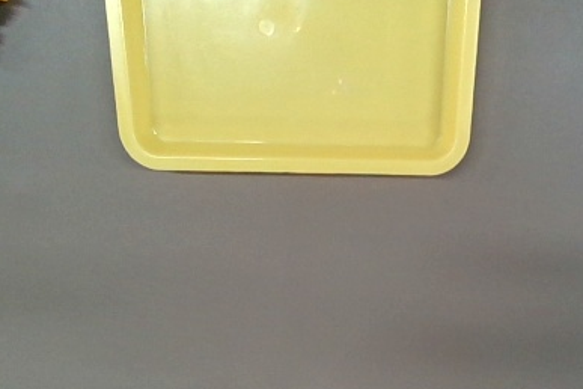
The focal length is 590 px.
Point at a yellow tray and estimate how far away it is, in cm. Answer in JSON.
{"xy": [283, 44], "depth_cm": 55.1}
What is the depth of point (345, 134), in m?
0.580
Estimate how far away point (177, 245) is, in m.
0.613
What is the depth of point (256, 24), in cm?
54.5
